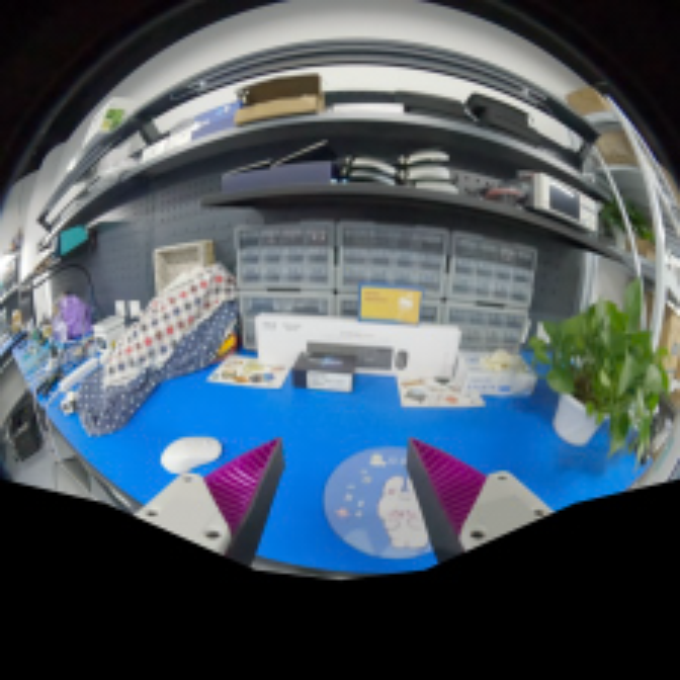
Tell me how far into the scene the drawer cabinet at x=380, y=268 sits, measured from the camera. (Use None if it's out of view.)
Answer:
~25.9 in
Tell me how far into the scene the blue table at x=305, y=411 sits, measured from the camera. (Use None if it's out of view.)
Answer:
~21.4 in
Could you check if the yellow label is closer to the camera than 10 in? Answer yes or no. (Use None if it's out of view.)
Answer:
no
